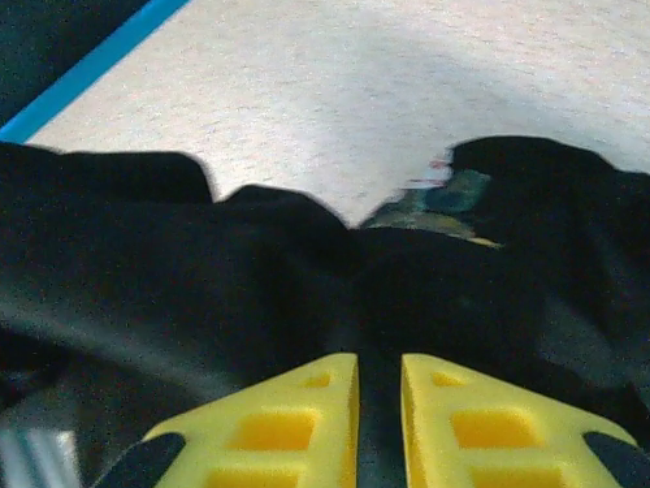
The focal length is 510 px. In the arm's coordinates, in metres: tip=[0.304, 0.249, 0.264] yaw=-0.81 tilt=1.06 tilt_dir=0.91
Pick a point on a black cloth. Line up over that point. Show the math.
Black cloth: pixel (557, 272)
Where the gripper would land: (491, 475)
Gap right in the image: about 0.053 m
Gap up in the image: about 0.092 m
Image right, in the arm's axes = (cos(yaw), sin(yaw)) = (cos(-0.81), sin(-0.81)) = (0.689, -0.724)
Image up, in the arm's axes = (-sin(yaw), cos(yaw)) = (0.724, 0.689)
Move = gap right * image right + gap up * image up = 0.053 * (0.689, -0.724) + 0.092 * (0.724, 0.689) = (0.103, 0.025) m
Target = tip + move = (0.304, 0.249) + (0.103, 0.025) = (0.407, 0.274) m
Length of the move = sqrt(0.103^2 + 0.025^2) = 0.106 m
Lined up before the move (within 0.02 m)? 0.106 >= 0.02, so no
